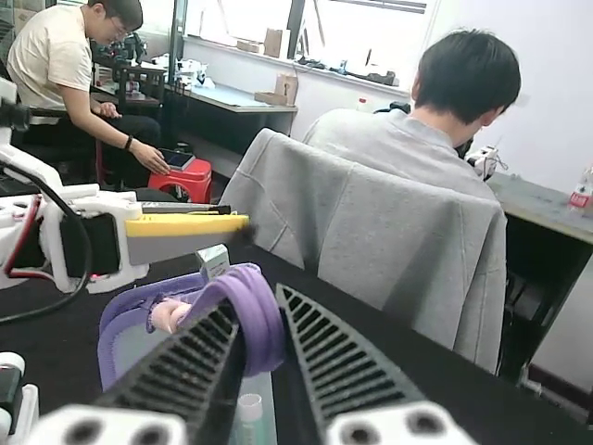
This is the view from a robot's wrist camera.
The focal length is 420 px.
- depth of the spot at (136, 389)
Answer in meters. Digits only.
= 0.09
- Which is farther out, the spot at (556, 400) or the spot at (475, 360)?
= spot at (556, 400)
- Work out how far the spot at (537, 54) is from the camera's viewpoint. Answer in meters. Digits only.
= 1.74
